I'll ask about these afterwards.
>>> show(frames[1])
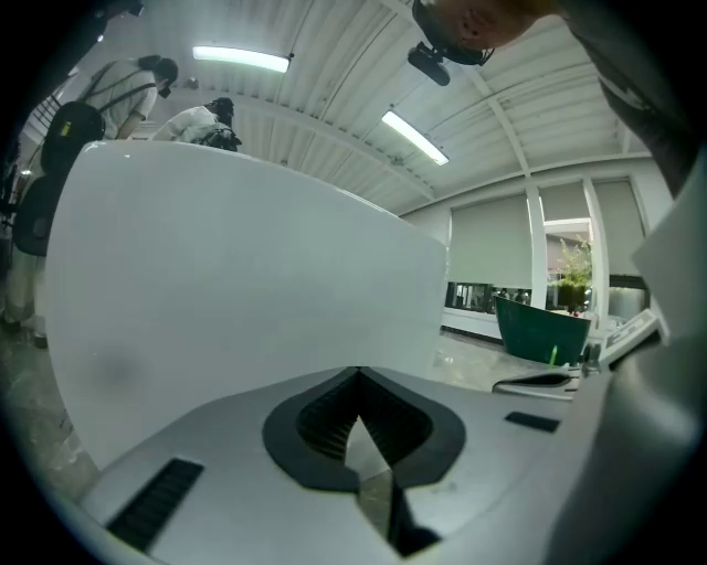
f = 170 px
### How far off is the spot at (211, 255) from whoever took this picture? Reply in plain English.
Approximately 0.15 meters.

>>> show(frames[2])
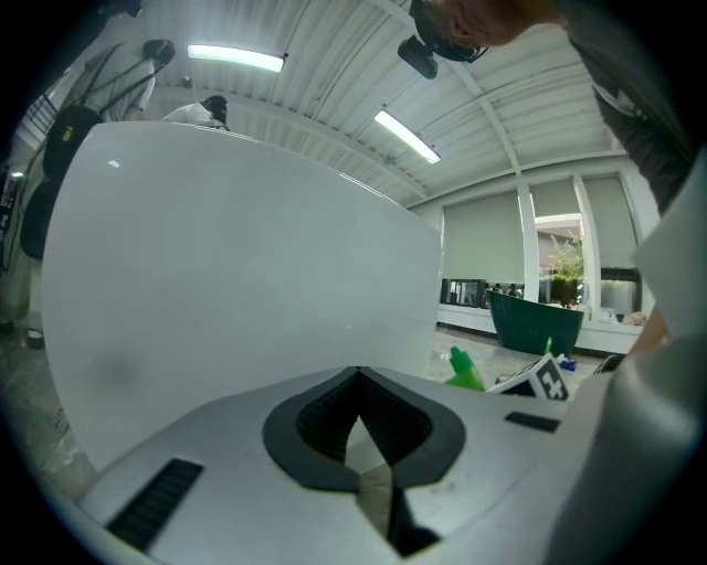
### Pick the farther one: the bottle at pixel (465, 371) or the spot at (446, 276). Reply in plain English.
The spot at (446, 276) sits farther back.

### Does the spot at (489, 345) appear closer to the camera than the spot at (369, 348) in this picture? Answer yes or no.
No.

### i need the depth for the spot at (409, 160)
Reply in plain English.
2.67 meters or so.

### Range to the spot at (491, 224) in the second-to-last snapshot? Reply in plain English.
2.56 meters or so.

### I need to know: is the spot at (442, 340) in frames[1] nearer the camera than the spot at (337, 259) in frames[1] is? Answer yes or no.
No.

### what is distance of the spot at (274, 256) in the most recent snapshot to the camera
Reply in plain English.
Close to 0.19 meters.

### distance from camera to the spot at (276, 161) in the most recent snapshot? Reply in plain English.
Maybe 0.18 meters.

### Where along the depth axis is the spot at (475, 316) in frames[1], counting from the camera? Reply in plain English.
Approximately 2.47 meters.

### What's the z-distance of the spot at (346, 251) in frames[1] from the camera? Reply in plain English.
0.23 meters or so.

